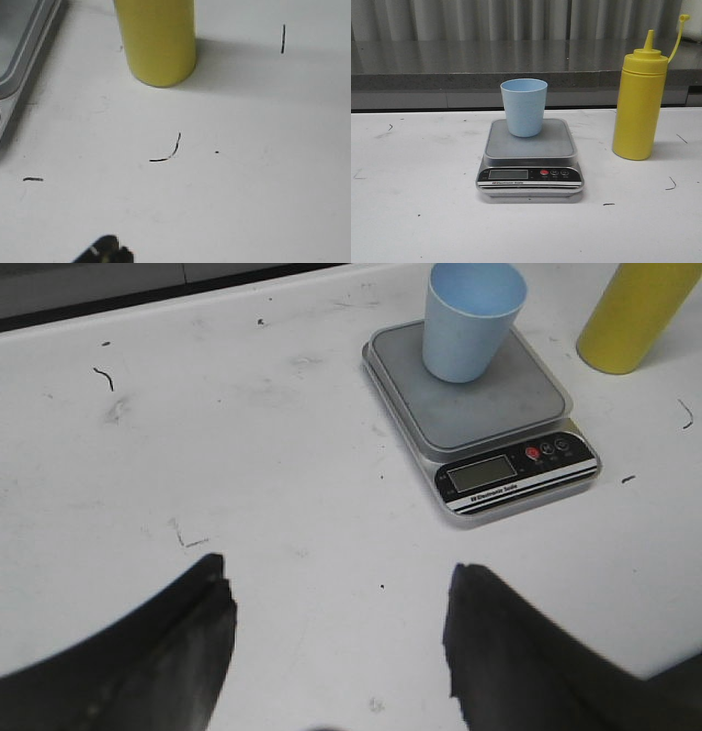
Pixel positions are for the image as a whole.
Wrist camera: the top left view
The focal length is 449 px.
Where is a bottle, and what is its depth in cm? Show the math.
Pixel: (155, 9)
Opposite edges: (115, 10), (194, 7)
Apparent span = √((194 − 115)² + (10 − 7)²) = 79 px
Physical span ≈ 6.0 cm
Depth = focal length × physical span ÷ apparent span = 449 × 6.0 ÷ 79 = 34.1 cm
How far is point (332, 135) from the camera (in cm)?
40.0
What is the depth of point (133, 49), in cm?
37.7
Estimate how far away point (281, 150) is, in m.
0.389
